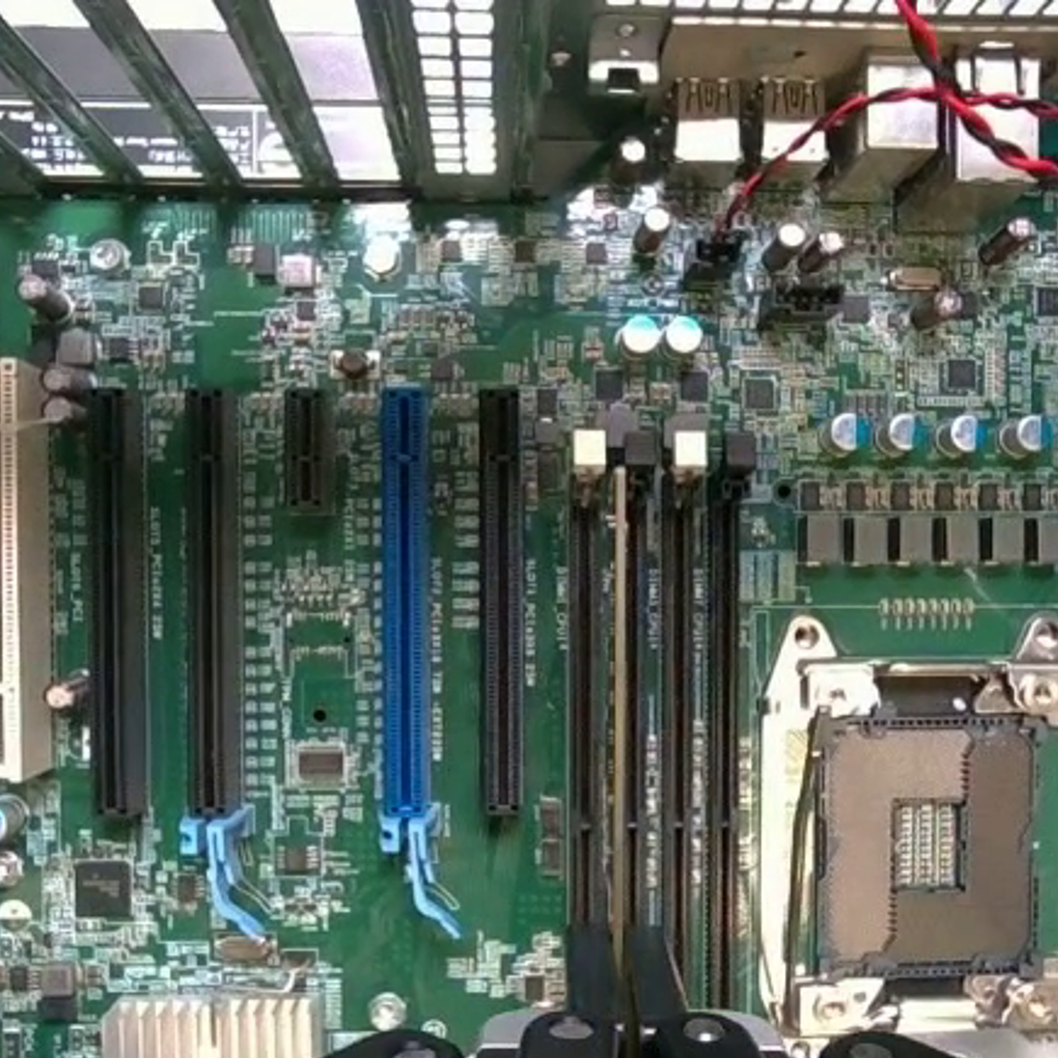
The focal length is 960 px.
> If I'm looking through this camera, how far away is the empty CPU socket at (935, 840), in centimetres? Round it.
22 centimetres.
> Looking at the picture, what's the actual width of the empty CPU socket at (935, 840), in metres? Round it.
0.05 metres.
